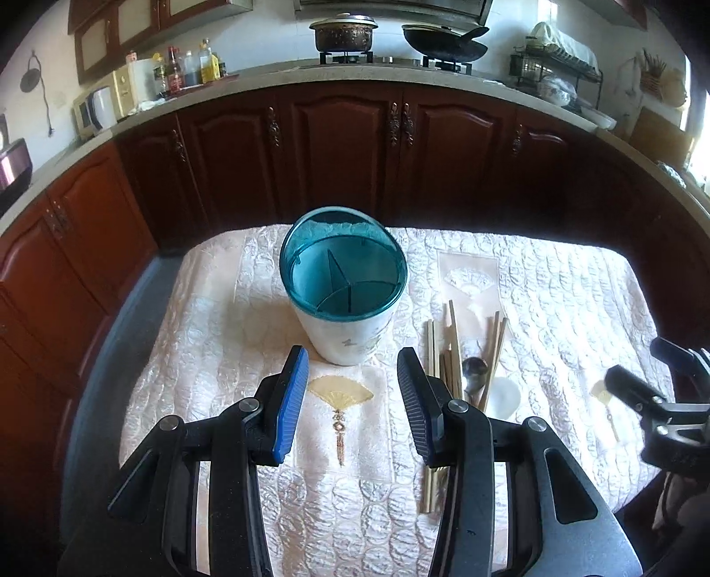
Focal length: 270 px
range delta point (266, 228) minus the teal-rimmed holder located at (344, 283) (metres)	0.106
depth reading for point (452, 427) (metres)	0.073
est. distance the teal-rimmed holder located at (344, 283) to point (367, 197) (metres)	0.759
direct distance point (137, 167)–point (359, 112) (metres)	0.955
camera-to-point (137, 167) distance (metres)	0.822
depth to point (359, 112) (metres)	0.731
camera range gap point (367, 197) over point (192, 293) (metres)	0.626
depth reading for point (161, 378) (metres)	0.283
